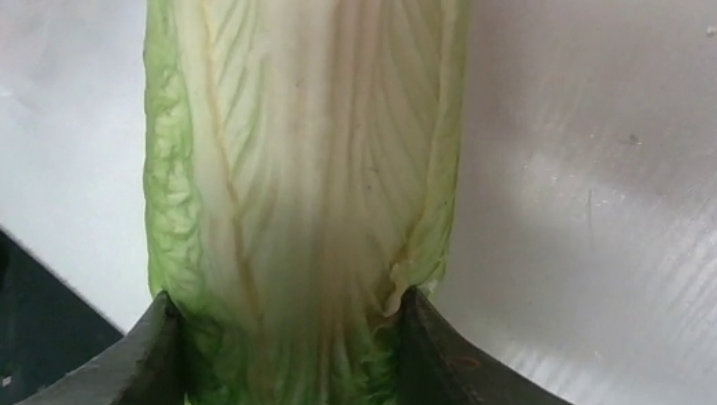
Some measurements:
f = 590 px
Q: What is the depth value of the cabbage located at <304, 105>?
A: Depth: 110 mm.
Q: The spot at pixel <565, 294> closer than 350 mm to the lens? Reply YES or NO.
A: YES
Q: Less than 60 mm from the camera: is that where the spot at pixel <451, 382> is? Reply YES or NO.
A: NO
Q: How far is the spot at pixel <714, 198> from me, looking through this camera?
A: It's roughly 176 mm from the lens.
